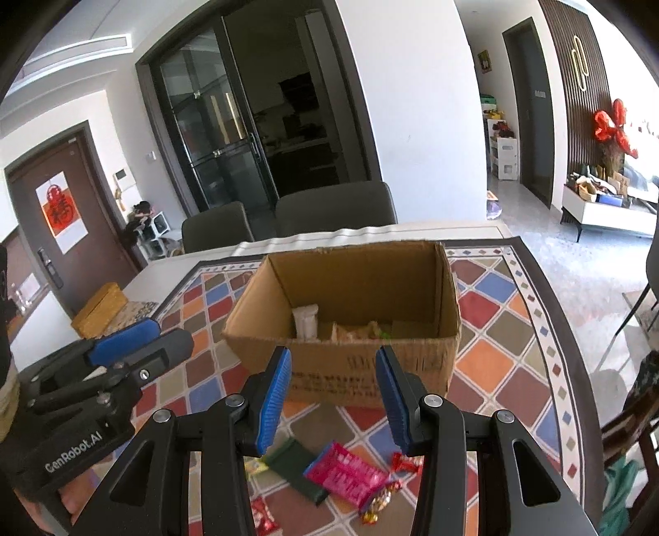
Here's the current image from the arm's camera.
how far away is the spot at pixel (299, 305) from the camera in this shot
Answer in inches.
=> 15.6 in
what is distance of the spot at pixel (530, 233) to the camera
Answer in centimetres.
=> 164.5 cm
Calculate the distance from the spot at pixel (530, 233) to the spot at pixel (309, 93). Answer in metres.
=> 3.094 m
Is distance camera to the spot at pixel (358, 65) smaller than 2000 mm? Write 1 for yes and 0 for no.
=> 1
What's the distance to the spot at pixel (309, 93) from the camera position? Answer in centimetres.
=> 270.1 cm
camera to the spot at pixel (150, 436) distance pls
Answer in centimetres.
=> 5.3 cm
